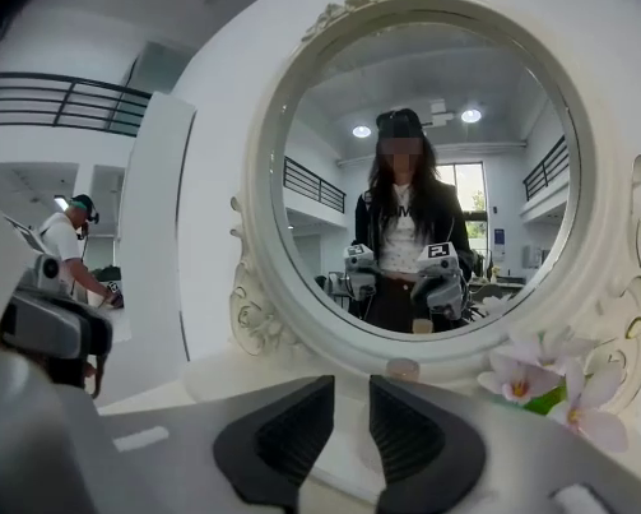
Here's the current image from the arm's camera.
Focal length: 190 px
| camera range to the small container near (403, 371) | 140 mm |
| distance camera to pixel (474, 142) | 3558 mm |
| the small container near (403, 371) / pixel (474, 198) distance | 5623 mm |
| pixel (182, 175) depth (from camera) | 827 mm |
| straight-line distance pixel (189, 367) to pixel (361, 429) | 344 mm |
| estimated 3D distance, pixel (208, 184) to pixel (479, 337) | 728 mm |
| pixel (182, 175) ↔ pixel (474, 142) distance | 5735 mm |
